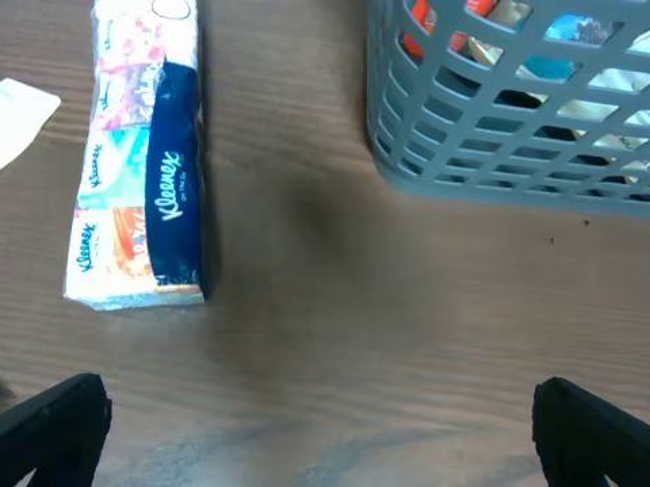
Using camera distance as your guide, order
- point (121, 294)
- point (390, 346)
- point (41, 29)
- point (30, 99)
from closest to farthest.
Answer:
point (121, 294) → point (390, 346) → point (30, 99) → point (41, 29)

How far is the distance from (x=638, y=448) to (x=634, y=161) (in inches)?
10.29

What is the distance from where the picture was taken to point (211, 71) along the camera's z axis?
14.90 inches

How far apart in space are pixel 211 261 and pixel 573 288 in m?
0.278

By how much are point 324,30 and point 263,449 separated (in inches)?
14.14

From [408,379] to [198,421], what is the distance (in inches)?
5.56

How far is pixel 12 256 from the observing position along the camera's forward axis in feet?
0.980

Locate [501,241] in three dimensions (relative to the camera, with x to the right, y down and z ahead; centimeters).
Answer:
(14.1, -0.2, 35.1)

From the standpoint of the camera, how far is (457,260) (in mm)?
340

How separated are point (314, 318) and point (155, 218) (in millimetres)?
126

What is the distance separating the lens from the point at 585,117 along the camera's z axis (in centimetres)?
22.4

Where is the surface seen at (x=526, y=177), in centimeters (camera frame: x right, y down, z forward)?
(13.7, -4.5, 30.0)

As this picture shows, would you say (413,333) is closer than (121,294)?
No

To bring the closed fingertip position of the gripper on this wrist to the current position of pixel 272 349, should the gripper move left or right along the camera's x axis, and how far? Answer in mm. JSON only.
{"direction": "left", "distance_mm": 34}

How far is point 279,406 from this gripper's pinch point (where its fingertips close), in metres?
0.206

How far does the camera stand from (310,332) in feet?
1.004

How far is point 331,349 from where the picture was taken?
0.303 meters

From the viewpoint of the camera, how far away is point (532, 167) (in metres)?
0.281

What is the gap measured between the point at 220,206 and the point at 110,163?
86 mm

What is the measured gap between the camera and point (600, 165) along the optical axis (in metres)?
0.276

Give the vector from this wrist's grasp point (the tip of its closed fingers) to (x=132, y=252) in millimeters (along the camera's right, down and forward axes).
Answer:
(-111, -29, 160)

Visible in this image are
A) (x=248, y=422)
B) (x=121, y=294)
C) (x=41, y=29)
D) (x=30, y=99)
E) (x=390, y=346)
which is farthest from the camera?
(x=41, y=29)

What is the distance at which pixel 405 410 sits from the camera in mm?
295

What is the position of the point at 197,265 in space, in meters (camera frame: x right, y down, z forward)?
(-0.078, 0.014, 0.267)

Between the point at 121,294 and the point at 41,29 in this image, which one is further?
the point at 41,29

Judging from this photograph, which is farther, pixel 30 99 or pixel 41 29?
pixel 41 29

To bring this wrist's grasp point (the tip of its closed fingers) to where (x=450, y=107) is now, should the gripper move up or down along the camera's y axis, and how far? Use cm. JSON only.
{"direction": "up", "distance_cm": 10.6}
